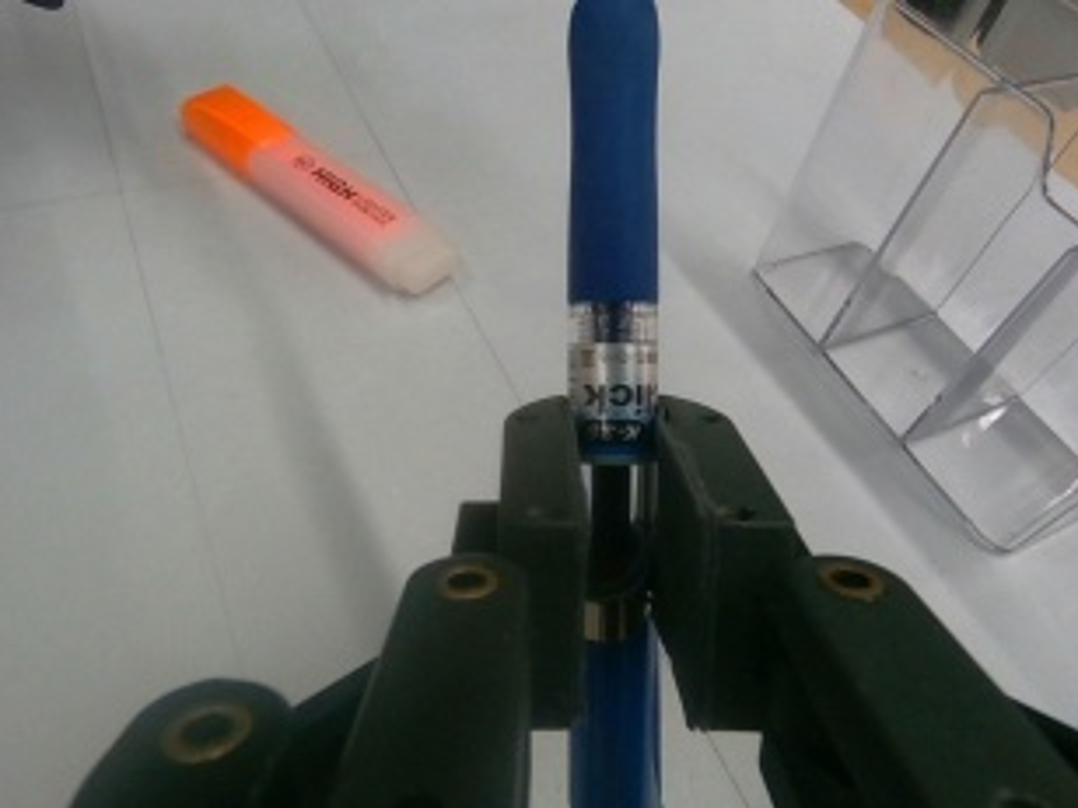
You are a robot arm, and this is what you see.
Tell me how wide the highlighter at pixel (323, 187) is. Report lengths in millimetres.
about 24 mm
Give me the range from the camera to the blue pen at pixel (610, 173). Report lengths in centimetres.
about 9.5 cm
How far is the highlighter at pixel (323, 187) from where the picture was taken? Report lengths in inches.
about 9.9 in
